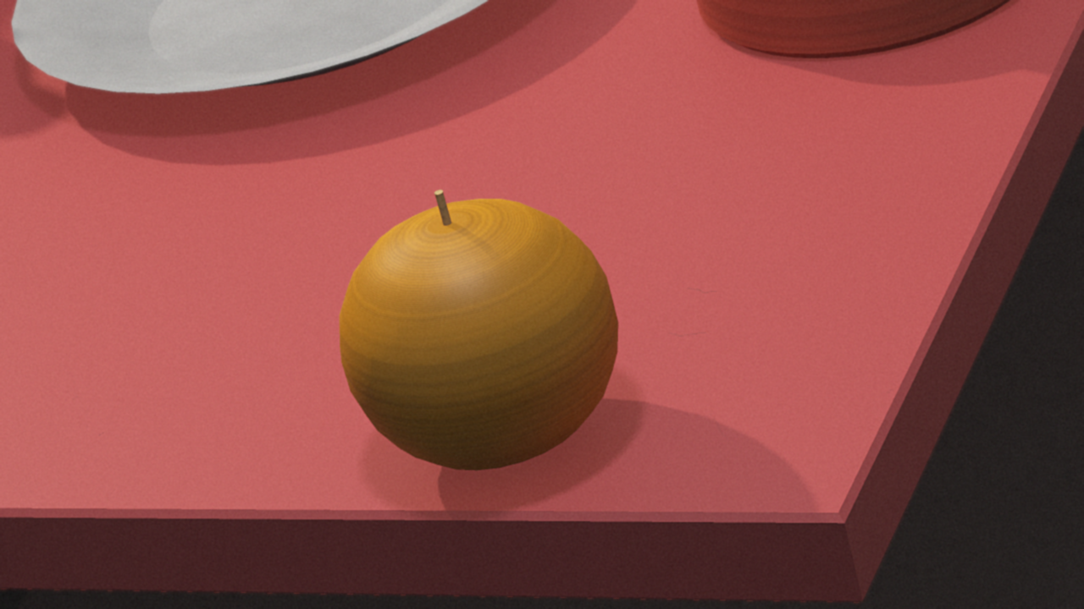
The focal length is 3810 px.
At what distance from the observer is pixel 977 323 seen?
1.138 m

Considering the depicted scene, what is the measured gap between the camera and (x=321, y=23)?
4.523 feet

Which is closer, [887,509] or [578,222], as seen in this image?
[887,509]

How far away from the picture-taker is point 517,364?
104.7 cm

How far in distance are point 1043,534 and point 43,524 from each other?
1040 mm

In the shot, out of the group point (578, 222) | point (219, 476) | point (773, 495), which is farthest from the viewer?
point (578, 222)

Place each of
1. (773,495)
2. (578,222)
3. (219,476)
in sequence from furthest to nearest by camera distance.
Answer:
(578,222), (219,476), (773,495)

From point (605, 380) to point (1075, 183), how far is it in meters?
1.378

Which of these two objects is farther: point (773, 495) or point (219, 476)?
point (219, 476)

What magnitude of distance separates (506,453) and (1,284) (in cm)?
26.7

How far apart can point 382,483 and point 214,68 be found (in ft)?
1.014

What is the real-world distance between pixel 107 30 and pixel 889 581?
79.8 centimetres

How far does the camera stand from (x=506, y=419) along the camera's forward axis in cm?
105.4

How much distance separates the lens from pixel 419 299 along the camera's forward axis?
1050 mm

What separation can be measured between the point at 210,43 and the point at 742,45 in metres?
0.215

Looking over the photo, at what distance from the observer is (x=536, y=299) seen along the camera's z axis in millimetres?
1050

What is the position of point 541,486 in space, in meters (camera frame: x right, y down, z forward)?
(0.000, 0.052, 1.076)

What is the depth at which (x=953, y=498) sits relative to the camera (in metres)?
2.131

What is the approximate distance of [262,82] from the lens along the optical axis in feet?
4.274

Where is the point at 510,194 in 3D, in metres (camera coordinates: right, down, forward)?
(-0.010, -0.036, 1.236)

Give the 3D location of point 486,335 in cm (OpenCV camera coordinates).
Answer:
(-1.5, 0.8, 104.5)

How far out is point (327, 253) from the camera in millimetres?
1230
